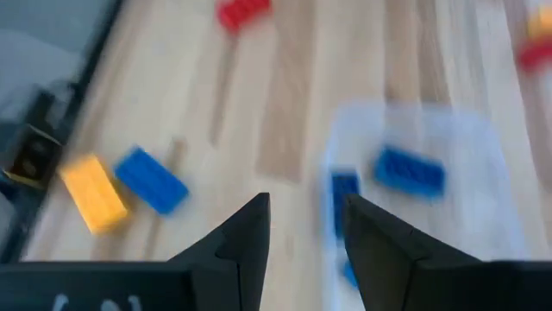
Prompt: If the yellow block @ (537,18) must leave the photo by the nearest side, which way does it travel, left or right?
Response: right

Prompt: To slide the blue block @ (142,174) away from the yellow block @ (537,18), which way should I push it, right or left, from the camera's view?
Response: left

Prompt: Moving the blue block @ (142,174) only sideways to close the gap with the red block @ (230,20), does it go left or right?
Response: right

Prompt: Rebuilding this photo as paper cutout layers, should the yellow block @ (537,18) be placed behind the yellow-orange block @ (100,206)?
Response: yes

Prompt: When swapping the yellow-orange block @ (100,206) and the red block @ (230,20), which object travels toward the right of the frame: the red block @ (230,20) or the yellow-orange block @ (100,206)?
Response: the yellow-orange block

